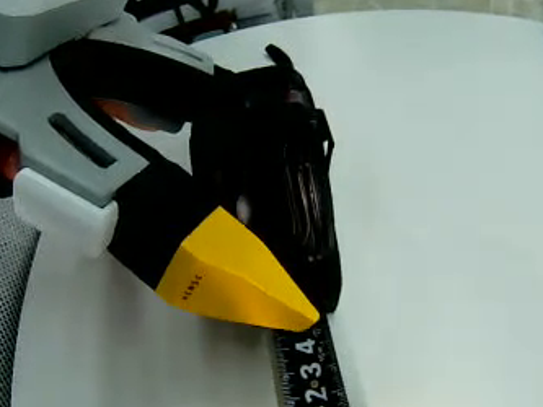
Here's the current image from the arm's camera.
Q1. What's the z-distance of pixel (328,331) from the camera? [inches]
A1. 4.9in

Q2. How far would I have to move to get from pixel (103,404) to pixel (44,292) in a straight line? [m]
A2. 0.099m

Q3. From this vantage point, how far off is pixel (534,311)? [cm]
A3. 12.4cm

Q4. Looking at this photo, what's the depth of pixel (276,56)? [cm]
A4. 33.4cm

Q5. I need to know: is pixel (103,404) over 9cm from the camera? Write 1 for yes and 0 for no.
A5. 1

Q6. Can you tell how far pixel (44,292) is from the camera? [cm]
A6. 19.6cm

